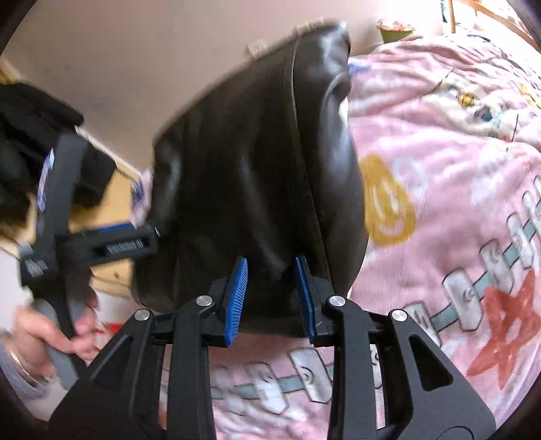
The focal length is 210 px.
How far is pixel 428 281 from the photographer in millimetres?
153

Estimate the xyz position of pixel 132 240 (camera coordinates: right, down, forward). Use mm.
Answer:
(-104, 23, 131)

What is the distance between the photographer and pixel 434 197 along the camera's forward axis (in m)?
0.17

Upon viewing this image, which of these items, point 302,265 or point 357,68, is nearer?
point 302,265

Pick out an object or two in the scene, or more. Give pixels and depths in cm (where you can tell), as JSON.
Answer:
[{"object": "pink bedspread", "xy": [456, 189]}, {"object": "red star", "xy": [507, 321]}, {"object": "yellow smiley", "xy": [388, 202], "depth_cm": 19.9}]

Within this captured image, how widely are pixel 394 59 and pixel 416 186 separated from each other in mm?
295

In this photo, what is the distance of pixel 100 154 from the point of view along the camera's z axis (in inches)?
31.72

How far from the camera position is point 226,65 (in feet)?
3.07

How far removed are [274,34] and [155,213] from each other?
1.16m

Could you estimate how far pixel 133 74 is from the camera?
78.0 cm

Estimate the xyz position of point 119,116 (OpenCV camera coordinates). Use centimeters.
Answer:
(-94.9, -58.1, 95.3)

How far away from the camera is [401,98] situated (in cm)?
24.3

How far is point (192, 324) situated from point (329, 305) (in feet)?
0.17

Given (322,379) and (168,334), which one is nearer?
(168,334)

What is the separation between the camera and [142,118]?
40.92 inches

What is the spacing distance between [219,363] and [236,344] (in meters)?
0.04

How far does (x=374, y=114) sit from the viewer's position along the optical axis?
251 mm

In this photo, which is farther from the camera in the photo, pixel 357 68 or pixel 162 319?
pixel 357 68
